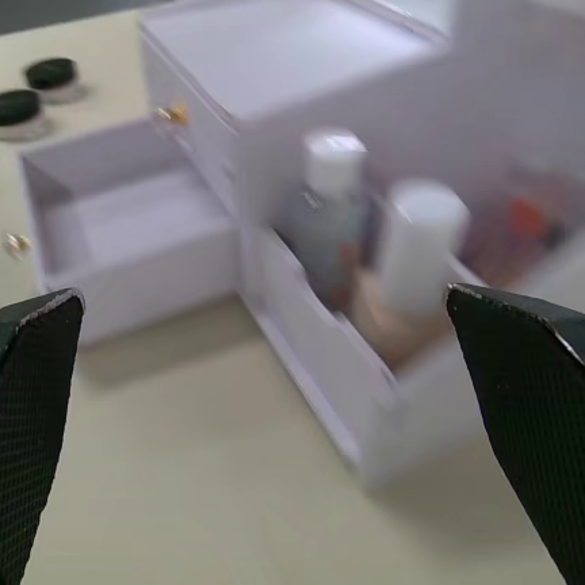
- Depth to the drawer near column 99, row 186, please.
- It's roughly 15.4 inches from the lens.
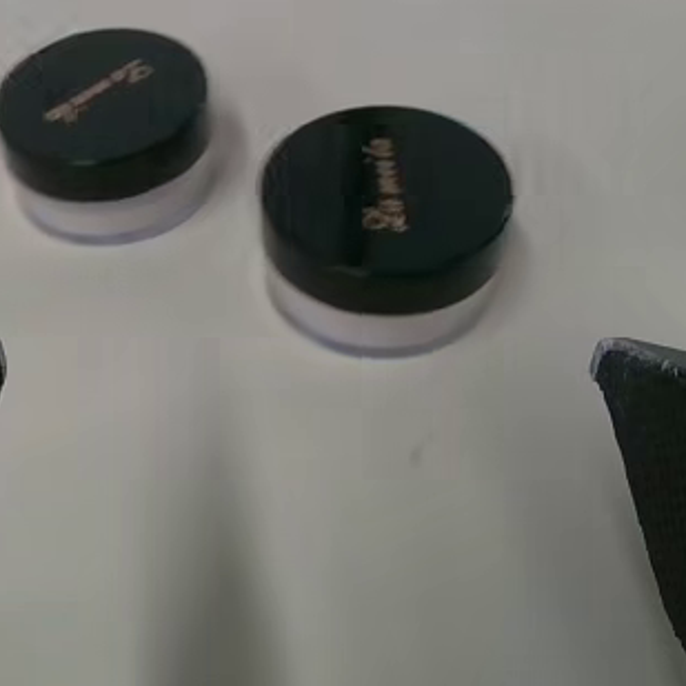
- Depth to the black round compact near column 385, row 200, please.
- It's roughly 6.9 inches from the lens.
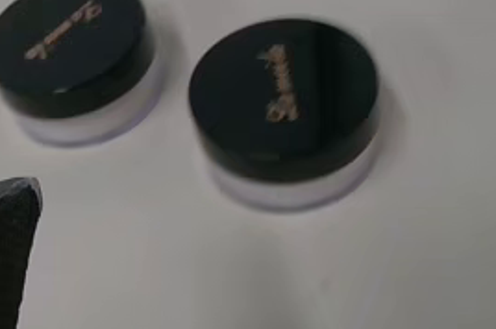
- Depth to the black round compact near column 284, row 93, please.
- It's roughly 7.6 inches from the lens.
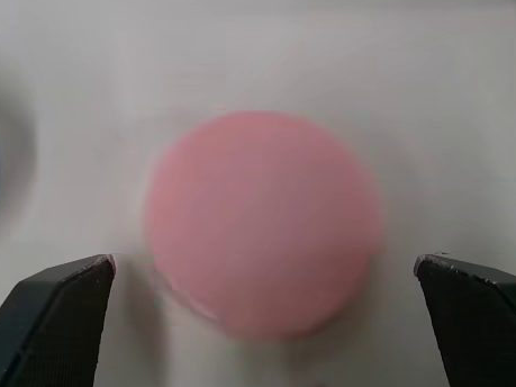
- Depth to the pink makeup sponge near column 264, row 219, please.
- It's roughly 3.7 inches from the lens.
